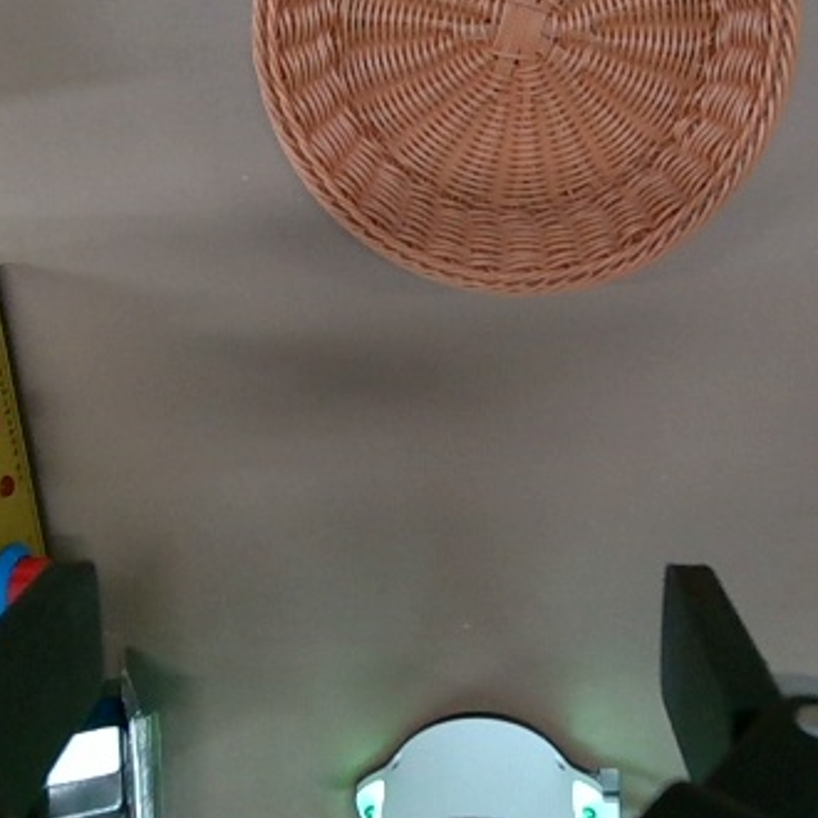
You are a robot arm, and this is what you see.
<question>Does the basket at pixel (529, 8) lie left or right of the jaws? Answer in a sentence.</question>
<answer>The answer is right.</answer>
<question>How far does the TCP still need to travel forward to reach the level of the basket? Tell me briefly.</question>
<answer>Approximately 414 mm.</answer>
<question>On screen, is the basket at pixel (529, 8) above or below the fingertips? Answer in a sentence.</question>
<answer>The basket at pixel (529, 8) appears above the fingertips in the picture.</answer>
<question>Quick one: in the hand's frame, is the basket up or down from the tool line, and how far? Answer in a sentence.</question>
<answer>Moving 136 mm up aligns it.</answer>
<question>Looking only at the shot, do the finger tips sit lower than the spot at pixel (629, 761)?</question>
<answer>No.</answer>
